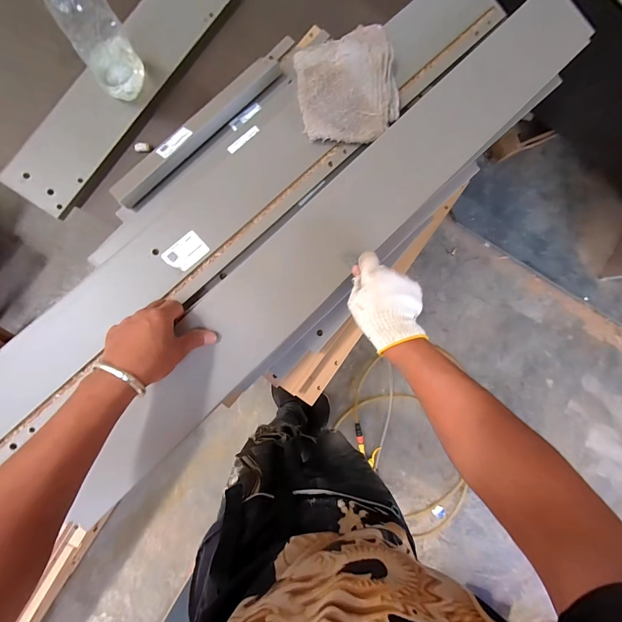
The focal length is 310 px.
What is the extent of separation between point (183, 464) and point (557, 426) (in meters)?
1.552

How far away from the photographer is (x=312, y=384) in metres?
0.615

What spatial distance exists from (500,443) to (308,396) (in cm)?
35.6

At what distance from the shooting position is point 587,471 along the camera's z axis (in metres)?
1.386

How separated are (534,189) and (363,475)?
1.379 metres

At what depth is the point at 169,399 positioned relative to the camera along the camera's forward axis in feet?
1.399

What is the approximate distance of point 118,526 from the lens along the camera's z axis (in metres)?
1.107

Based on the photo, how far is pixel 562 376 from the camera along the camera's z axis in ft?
4.478

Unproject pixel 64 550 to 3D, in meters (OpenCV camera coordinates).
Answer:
(-0.693, 0.672, 0.877)

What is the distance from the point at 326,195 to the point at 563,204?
1.394 metres

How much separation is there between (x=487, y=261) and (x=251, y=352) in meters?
1.228

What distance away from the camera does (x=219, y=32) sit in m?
0.609

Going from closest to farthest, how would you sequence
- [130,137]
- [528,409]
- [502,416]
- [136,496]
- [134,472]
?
[502,416]
[134,472]
[130,137]
[136,496]
[528,409]

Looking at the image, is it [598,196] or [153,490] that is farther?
[598,196]

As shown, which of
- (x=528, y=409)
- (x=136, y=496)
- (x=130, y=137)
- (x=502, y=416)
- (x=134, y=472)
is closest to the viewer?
(x=502, y=416)

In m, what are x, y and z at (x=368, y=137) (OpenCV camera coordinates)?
(0.089, -0.271, 0.486)

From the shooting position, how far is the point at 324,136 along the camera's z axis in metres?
0.482

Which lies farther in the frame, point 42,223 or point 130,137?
point 42,223

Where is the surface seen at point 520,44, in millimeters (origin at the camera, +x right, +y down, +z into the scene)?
(388, -493, 577)

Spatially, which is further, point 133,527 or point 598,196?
point 598,196

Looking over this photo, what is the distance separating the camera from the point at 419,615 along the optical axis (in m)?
0.259

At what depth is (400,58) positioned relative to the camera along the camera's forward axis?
1.707ft

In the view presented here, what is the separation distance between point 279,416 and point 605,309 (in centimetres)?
145.0
